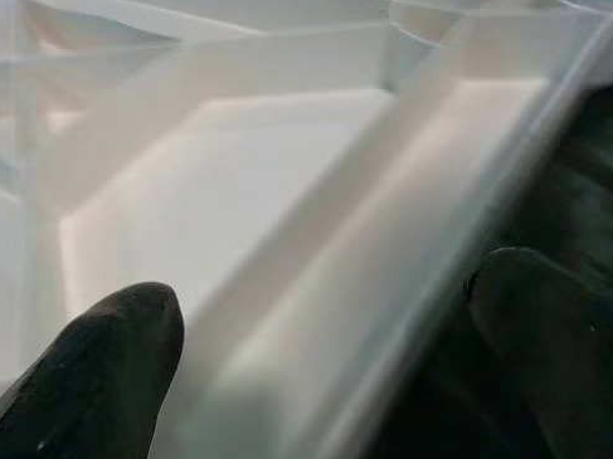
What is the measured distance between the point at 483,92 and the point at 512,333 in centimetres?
14.1

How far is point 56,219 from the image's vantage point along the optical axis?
19.7cm

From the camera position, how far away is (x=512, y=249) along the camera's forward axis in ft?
0.327

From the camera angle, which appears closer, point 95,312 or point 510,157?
point 95,312

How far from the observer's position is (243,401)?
131mm

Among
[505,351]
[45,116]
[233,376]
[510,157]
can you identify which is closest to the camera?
[505,351]

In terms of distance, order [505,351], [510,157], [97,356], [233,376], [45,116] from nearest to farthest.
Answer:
1. [97,356]
2. [505,351]
3. [233,376]
4. [510,157]
5. [45,116]

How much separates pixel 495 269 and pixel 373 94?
0.139 meters

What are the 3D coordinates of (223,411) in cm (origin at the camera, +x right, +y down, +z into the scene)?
(-2.1, 4.7, 13.0)

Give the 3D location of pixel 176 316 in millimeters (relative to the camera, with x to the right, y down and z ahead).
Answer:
(-25, 17, 99)

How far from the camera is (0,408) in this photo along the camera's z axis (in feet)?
0.195

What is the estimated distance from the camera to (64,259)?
0.184 metres

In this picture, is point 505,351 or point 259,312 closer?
point 505,351

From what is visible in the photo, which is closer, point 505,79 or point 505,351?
point 505,351

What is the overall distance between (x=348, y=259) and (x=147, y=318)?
87 millimetres

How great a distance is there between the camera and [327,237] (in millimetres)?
168

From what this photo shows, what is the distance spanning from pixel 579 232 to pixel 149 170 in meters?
0.163

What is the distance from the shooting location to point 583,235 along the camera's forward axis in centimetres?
17.3

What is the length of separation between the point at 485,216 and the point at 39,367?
13.6 centimetres

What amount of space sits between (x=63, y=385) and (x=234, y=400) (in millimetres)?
76

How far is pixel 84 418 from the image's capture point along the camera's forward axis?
60mm

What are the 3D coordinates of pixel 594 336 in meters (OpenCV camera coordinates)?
(0.040, 0.015, 0.072)

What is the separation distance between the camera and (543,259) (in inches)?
3.62
